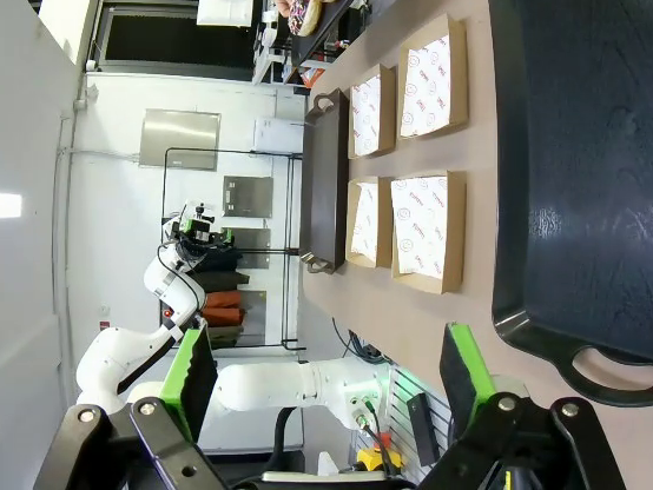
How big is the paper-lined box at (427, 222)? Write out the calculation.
Real size ≈ 14.8 cm
Edges: (427, 173), (427, 291)
Size in the image = 291 - 173 = 118 px
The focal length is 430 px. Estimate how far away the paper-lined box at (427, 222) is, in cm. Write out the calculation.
Depth = focal length × real size / size in the image = 430 × 14.8 / 118 = 53.9 cm
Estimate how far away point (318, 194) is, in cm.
101.7
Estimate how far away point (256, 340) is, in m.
4.222
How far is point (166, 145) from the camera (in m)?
4.015
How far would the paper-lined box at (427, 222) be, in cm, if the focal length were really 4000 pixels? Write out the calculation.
Depth = focal length × real size / size in the image = 4000 × 14.8 / 118 = 501.7 cm
